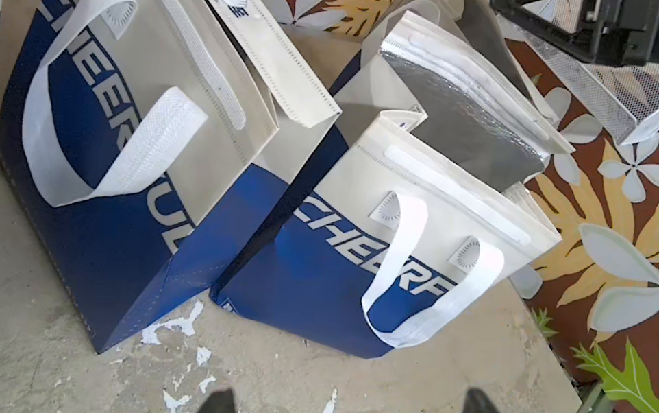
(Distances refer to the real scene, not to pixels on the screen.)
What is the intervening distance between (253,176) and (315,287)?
0.442ft

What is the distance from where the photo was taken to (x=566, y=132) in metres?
0.740

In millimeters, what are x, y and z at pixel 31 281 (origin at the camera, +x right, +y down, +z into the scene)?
(-238, 54, 391)

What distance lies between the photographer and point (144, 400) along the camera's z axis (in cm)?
39.6

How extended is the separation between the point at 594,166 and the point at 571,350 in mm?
300

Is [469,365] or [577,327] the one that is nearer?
[469,365]

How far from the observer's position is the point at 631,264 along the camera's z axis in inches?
27.61

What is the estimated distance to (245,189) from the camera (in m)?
0.325

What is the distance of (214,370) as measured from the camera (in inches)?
17.19

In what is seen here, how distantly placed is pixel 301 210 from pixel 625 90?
592 mm

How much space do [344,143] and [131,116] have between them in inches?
5.39

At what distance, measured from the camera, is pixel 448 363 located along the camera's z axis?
605 mm

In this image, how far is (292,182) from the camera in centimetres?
34.5

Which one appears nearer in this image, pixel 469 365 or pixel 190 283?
pixel 190 283

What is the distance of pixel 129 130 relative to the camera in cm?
29.8

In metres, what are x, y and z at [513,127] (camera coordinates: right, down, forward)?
(0.190, -0.077, 0.459)

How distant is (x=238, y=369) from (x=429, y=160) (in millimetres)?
266

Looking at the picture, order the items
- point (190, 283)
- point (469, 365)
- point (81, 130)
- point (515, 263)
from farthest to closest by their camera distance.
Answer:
point (469, 365) → point (190, 283) → point (515, 263) → point (81, 130)

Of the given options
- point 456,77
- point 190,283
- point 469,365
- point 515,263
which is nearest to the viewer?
point 515,263

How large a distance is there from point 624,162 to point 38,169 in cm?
74.6

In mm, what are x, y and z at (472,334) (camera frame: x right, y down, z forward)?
(203, 165, 659)

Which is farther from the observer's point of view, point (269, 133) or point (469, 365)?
point (469, 365)

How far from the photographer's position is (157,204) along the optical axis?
28.9 cm
